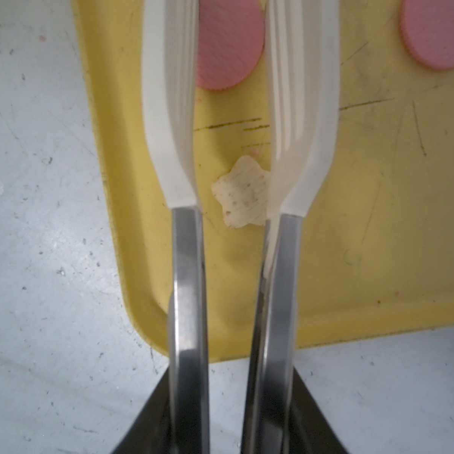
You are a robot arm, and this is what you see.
| forward gap from fingertips along the gripper's axis to the yellow tray near (423, 252) | 0.046 meters |
| left or right from the gripper to the yellow tray near (423, 252) | right |
| fingertip-to-pink cookie near (448, 29) distance | 0.162 meters |
| Image up/down needed from the gripper axis for the yellow tray near (423, 252) | up |
